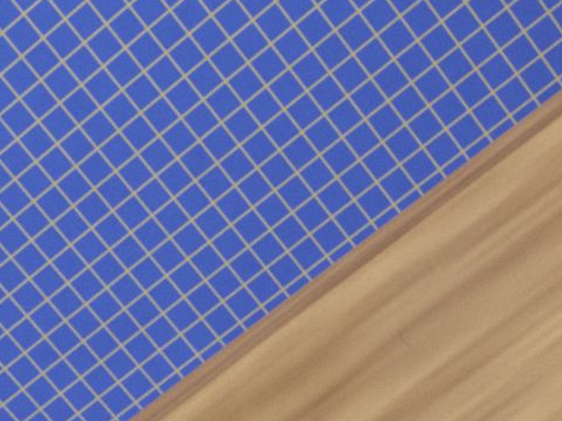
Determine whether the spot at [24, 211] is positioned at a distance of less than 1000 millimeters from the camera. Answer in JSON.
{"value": true}
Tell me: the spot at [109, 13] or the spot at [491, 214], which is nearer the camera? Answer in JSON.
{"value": "spot at [491, 214]"}
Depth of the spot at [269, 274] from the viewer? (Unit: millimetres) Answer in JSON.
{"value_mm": 819}
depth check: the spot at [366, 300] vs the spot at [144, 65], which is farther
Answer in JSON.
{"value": "spot at [144, 65]"}
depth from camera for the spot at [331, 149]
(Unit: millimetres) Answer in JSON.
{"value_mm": 800}
